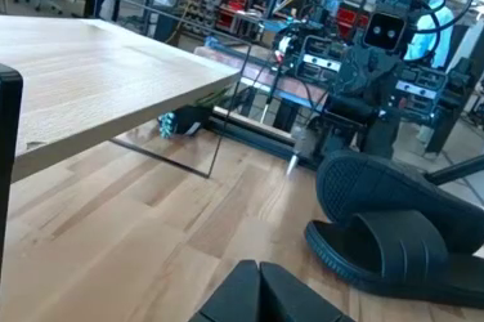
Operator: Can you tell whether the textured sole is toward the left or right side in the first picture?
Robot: Right
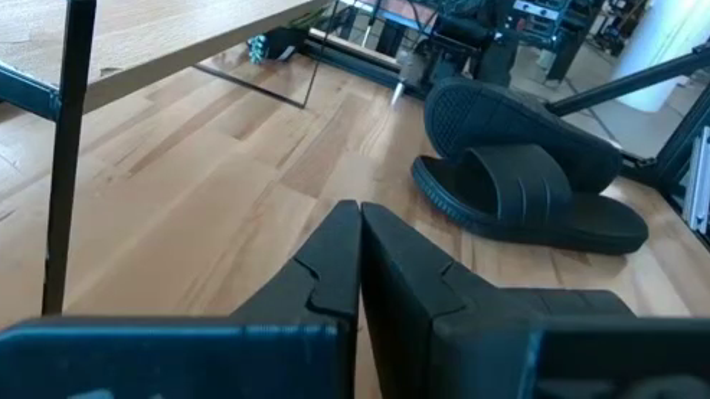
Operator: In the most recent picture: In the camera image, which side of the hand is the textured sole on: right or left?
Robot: Right
